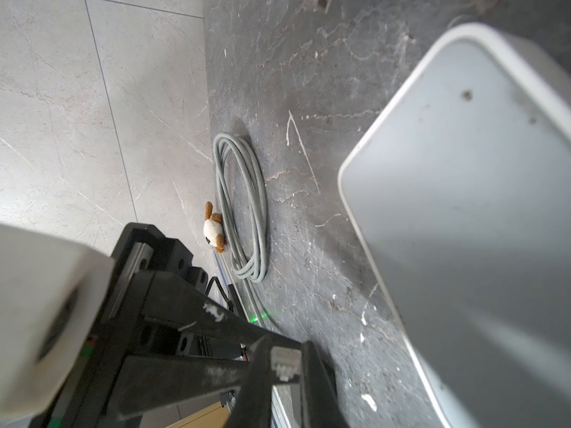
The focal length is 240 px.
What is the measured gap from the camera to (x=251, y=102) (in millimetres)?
260

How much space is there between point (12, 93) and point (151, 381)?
578 mm

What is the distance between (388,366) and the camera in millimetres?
130

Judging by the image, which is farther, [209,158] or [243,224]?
[209,158]

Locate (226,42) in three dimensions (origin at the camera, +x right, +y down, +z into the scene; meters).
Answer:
(-0.075, -0.206, 0.308)

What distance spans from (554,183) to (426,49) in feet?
0.215

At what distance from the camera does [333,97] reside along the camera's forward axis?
5.47 inches

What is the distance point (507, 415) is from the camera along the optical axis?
0.061 meters

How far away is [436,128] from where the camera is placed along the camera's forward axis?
6.8 cm

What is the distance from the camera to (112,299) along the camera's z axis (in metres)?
0.114

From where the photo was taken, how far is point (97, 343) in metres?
0.103

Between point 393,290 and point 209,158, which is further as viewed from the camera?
point 209,158

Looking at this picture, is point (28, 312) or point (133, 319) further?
point (133, 319)

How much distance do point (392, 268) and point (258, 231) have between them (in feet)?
0.630

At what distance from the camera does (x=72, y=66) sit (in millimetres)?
433

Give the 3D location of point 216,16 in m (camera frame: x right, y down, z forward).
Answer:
(-0.097, -0.260, 0.338)

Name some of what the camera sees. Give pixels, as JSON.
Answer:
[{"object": "clear plug", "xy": [286, 361]}]

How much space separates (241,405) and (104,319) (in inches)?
3.31
